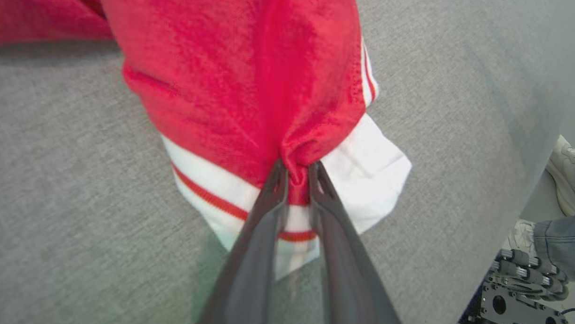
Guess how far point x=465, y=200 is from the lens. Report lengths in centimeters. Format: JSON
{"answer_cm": 12.8}
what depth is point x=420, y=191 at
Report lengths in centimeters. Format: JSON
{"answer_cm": 11.9}
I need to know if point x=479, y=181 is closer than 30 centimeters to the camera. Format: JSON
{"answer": true}
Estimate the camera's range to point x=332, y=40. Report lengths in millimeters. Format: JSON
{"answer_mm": 91}
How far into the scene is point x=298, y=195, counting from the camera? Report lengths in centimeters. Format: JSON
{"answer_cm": 9.2}
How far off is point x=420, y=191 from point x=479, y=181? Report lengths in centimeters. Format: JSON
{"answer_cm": 4.8}
